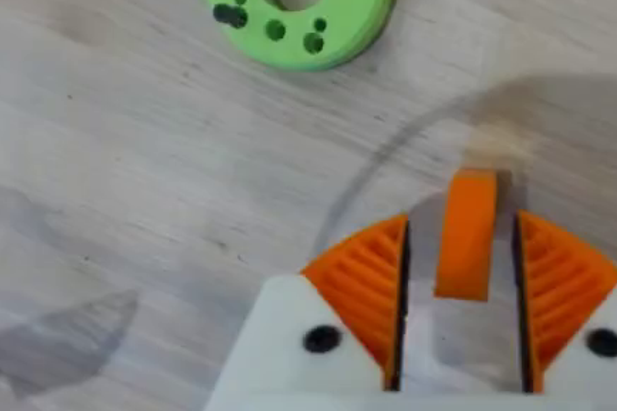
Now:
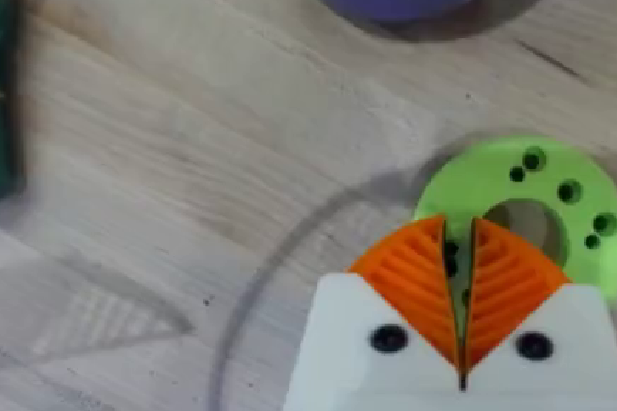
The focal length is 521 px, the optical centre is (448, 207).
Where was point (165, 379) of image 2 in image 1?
[56, 165]
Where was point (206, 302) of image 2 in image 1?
[73, 98]
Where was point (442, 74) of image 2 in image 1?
out of view
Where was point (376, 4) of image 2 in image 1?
out of view
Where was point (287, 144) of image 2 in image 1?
out of view
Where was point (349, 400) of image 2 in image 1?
on the gripper
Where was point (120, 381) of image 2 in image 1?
[24, 172]
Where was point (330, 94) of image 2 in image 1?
out of view
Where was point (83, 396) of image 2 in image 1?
[0, 187]
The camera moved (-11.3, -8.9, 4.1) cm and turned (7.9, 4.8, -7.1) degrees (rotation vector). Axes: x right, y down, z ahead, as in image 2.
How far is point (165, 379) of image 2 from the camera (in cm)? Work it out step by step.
Same point in image 1: (56, 165)
Lens distortion: small
With the camera's turn undone = (56, 165) rotated by (-7.9, -4.8, 7.1) degrees = (-9, 182)
Shift in y = 182 - 379 = -197 px
Pixels from centre = 182 - 207 = -25 px
Depth = (focal length · move down - pixels from centre · move ahead) / shift = (521 · (-8.9) - (-25) · 4.1) / (-197) = (-4636.9 - (-102.5)) / (-197) = -4534.4 / (-197) = 23.0 cm
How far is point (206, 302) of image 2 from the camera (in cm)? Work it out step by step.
Same point in image 1: (73, 98)
Lens distortion: small
With the camera's turn undone = (73, 98) rotated by (-7.9, -4.8, 7.1) degrees = (27, 117)
Shift in y = 117 - 302 = -185 px
Pixels from centre = 117 - 207 = -90 px
Depth = (focal length · move down - pixels from centre · move ahead) / shift = (521 · (-8.9) - (-90) · 4.1) / (-185) = (-4636.9 - (-369)) / (-185) = -4267.9 / (-185) = 23.1 cm
